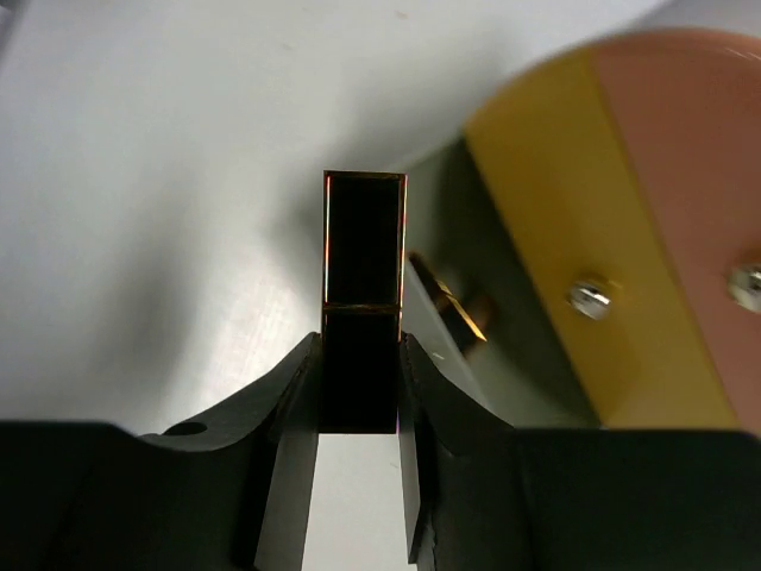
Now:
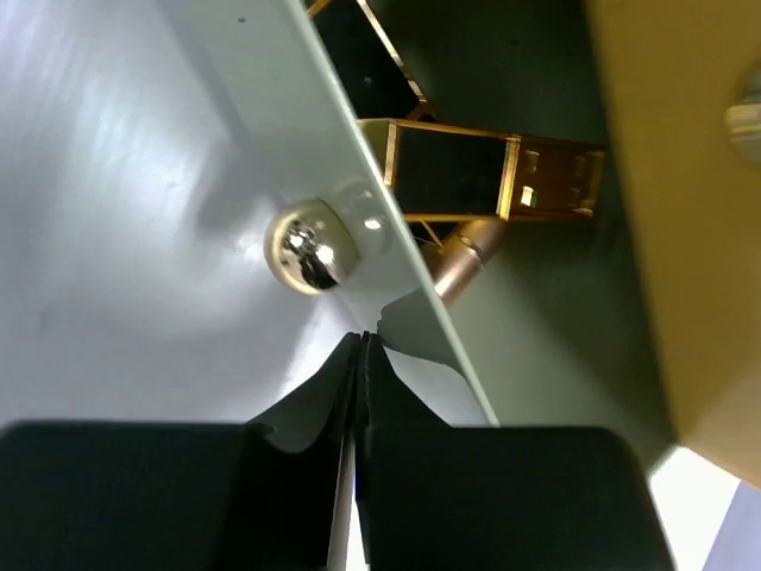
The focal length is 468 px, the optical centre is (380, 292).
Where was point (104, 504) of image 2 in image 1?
on the gripper
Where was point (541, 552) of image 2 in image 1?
on the gripper
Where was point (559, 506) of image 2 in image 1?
on the gripper
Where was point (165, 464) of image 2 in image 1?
on the gripper
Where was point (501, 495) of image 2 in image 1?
on the gripper
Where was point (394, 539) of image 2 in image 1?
on the gripper
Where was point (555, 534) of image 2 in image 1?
on the gripper
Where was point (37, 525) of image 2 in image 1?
on the gripper
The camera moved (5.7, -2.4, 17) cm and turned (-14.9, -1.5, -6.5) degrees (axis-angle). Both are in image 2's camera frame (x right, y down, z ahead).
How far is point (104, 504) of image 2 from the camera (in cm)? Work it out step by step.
Same point in image 1: it moves with the camera, so can't triangulate
Depth by eye ≈ 3.0 cm
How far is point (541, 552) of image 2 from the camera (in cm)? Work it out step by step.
Same point in image 1: it moves with the camera, so can't triangulate
Depth by eye ≈ 2.9 cm
